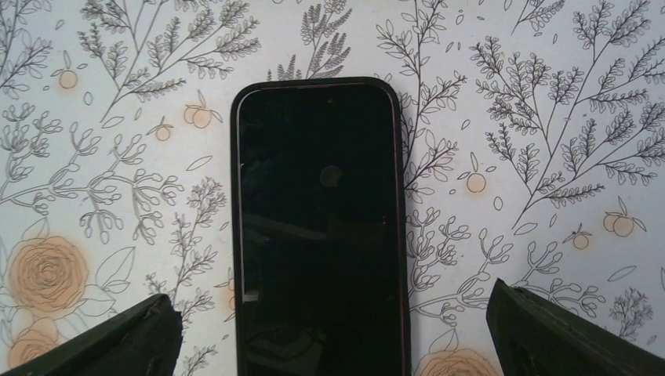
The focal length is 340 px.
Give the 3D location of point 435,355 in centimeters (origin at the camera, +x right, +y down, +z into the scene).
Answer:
(4.7, 7.6, 15.5)

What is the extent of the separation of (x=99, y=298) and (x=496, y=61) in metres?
0.221

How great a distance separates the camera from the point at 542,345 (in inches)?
2.97

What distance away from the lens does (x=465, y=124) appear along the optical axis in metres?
0.157

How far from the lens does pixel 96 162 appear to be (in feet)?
0.534

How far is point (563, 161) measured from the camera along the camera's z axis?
0.155 meters

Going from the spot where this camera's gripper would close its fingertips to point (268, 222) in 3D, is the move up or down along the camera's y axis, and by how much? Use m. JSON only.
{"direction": "up", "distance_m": 0.020}

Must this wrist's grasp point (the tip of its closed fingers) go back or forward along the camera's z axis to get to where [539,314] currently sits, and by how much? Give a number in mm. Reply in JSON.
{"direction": "back", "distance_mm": 20}

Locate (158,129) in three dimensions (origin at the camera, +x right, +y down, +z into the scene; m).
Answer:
(-0.085, -0.030, 0.162)

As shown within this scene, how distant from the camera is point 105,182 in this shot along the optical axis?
0.533ft

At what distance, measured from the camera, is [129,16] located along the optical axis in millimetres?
164

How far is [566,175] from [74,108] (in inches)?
9.36

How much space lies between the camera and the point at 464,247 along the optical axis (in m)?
0.156

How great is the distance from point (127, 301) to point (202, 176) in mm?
70

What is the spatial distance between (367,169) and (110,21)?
0.479 ft

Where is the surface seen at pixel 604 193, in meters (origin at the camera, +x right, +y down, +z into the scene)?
(0.125, 0.001, 0.154)

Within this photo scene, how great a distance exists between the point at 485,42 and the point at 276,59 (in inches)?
3.91

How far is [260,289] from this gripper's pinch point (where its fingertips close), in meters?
0.065

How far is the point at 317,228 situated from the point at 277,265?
0.94 inches

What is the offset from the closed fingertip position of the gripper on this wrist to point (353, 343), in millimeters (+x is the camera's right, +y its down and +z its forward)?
(7, 33, 53)

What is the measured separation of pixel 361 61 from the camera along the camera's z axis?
0.522 ft

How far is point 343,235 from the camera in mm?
148
